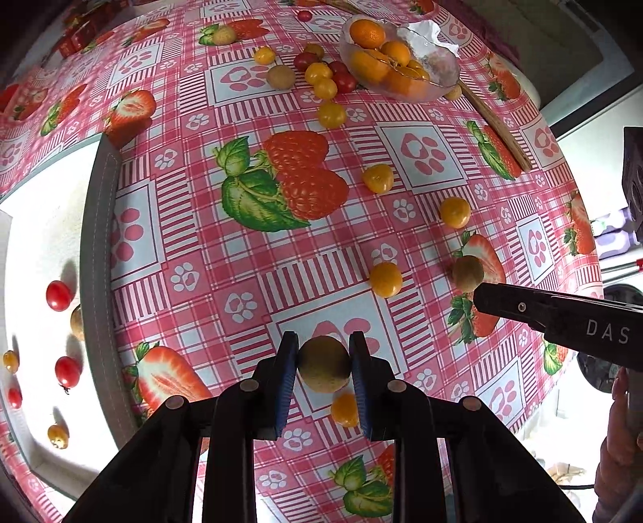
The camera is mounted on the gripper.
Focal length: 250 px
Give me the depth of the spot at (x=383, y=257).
~16.4 centimetres

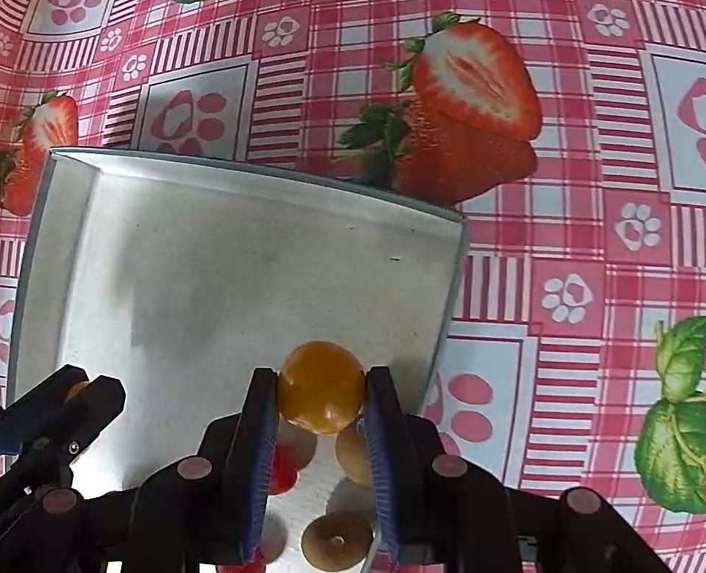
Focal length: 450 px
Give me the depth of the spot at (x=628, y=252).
~14.8 centimetres

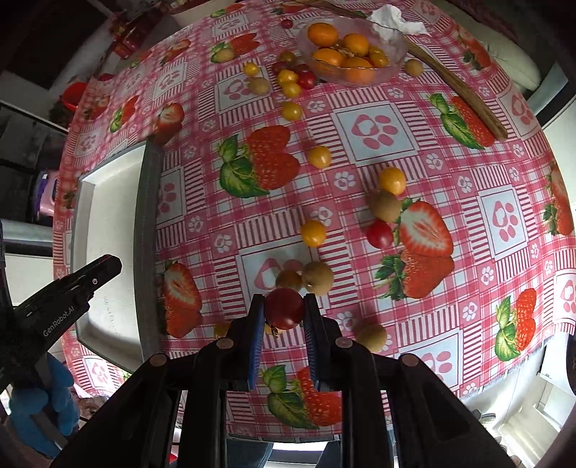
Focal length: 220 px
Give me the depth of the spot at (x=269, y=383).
~19.1 centimetres

